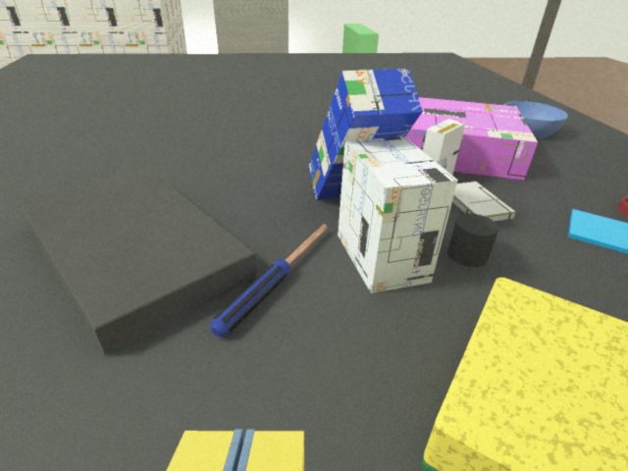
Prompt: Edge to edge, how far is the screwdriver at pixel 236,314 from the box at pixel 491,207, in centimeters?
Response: About 13 cm.

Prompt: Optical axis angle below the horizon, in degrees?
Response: About 35°.

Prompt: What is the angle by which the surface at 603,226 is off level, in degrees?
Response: About 0°.

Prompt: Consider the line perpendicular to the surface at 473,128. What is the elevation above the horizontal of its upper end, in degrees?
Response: About 90°.

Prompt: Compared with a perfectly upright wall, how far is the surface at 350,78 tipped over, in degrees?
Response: About 54°.

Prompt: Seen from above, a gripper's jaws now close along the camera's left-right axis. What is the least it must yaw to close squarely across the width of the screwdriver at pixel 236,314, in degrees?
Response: About 29°.

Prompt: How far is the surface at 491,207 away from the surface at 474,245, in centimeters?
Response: About 9 cm.

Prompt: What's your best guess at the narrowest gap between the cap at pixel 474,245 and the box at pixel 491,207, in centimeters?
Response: About 3 cm.

